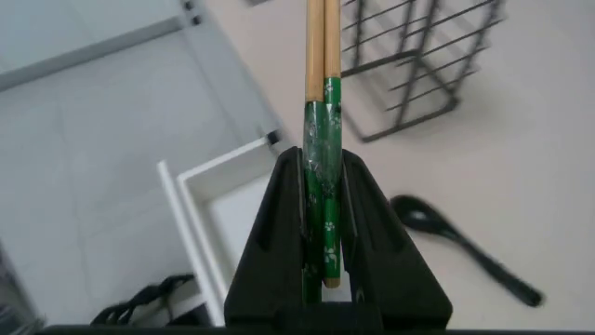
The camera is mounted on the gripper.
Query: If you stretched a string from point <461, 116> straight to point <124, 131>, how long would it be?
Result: ~145.4 centimeters.
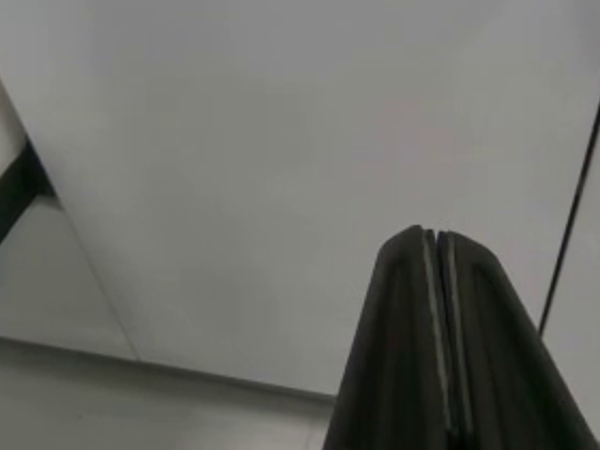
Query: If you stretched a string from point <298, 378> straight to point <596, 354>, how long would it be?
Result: ~30.2 centimeters.
